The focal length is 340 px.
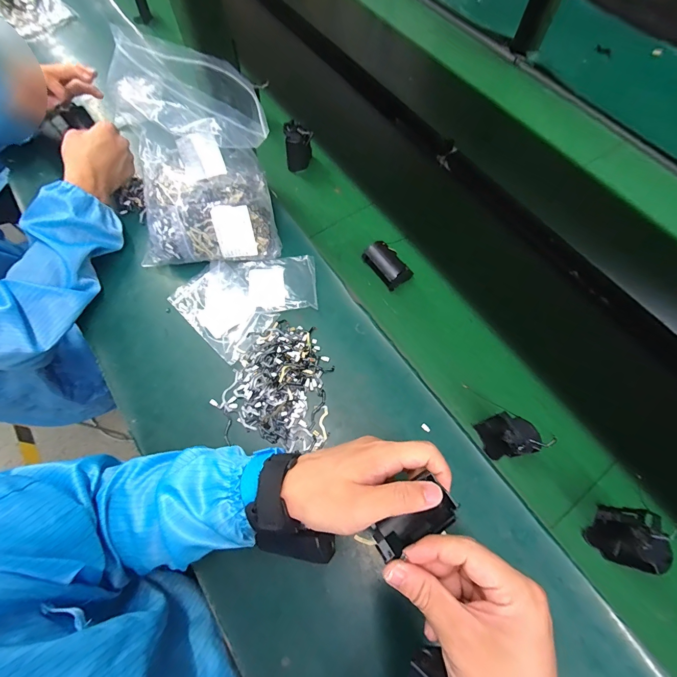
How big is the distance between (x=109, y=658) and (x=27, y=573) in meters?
0.08

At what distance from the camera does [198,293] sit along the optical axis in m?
0.49

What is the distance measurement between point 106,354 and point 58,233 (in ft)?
0.55

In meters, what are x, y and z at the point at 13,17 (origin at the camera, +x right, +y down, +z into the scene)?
(-0.698, -0.689, 0.734)

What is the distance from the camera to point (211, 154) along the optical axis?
0.43 metres

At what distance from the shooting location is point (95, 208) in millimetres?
476

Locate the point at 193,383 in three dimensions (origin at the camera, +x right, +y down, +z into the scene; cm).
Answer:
(-19.0, 5.9, 44.7)

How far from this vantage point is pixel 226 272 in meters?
0.50

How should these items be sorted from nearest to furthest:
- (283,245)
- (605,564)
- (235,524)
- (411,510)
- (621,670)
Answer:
(411,510)
(235,524)
(621,670)
(605,564)
(283,245)

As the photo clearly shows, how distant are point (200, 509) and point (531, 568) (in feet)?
1.15

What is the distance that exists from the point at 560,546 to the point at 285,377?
361 millimetres

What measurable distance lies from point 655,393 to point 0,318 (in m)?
0.86

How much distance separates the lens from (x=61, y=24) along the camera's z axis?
75.0cm

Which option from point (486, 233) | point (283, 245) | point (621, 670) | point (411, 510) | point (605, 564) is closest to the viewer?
point (411, 510)

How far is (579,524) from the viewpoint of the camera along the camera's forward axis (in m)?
0.40

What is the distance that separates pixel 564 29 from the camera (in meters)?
0.77

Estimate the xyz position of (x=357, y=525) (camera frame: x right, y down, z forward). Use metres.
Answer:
(0.014, 0.138, 0.253)

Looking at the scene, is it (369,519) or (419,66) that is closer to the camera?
(369,519)

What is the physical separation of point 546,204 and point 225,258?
0.62m

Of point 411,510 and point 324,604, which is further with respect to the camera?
point 324,604

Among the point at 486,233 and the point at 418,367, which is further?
the point at 486,233

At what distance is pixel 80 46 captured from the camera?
0.76 m

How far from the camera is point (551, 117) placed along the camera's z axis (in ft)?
2.28
